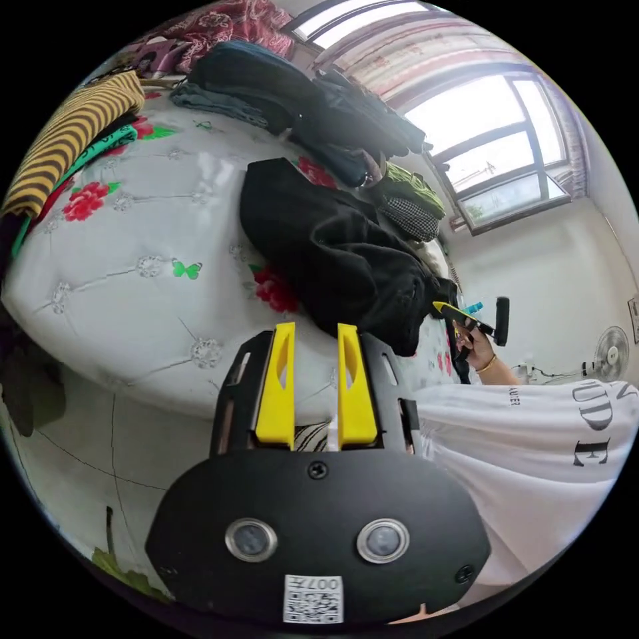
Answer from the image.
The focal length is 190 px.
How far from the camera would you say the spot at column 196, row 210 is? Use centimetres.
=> Maybe 19 cm.
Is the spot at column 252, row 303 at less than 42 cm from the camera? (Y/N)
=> Y
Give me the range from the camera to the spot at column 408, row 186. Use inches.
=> Somewhere near 20 in.
